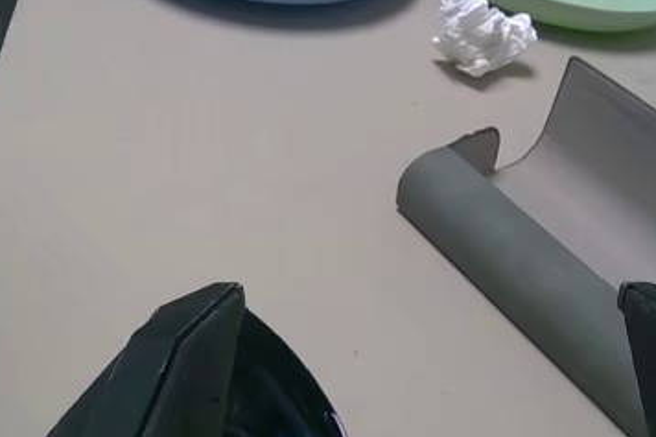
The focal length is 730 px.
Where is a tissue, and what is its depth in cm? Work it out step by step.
Location: (480, 35)
Edge pixels: (440, 19), (521, 54)
Size in pixels = √((521 − 440)² + (54 − 19)²) = 88 px
Actual size ≈ 4.7 cm
Depth = focal length × actual size ÷ size in pixels = 730 × 4.7 ÷ 88 = 39.0 cm
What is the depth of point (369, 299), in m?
0.252
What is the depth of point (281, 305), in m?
0.243
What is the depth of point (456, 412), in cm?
22.5
